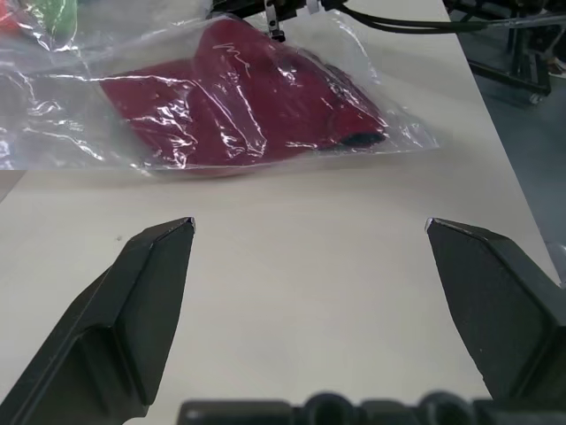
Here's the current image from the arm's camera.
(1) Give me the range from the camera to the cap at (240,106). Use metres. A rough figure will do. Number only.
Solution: 0.26
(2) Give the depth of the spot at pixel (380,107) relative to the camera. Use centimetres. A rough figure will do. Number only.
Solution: 32
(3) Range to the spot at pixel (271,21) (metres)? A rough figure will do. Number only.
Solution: 0.29
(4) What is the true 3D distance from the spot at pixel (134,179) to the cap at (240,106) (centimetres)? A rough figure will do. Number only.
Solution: 9
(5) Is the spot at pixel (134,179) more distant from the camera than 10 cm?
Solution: yes
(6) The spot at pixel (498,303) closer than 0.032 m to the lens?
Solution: no
